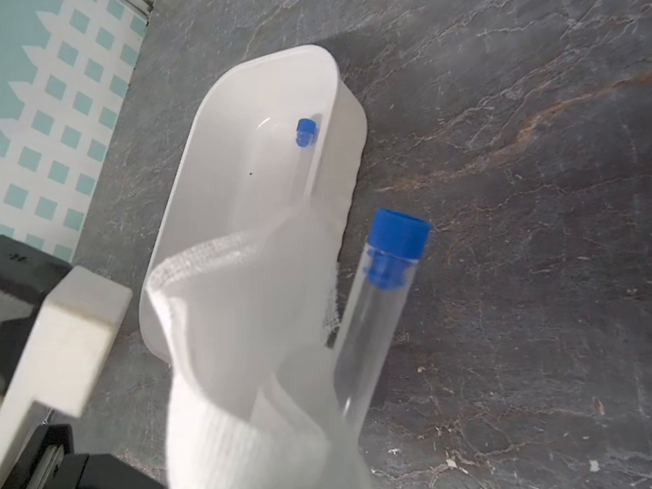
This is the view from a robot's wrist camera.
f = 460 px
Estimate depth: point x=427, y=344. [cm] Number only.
31.1
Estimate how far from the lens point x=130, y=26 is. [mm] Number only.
785
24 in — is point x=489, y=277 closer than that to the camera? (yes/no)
yes
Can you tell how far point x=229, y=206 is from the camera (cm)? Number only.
44.7
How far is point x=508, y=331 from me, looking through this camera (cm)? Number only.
28.9
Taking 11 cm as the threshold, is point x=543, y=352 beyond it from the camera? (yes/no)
yes
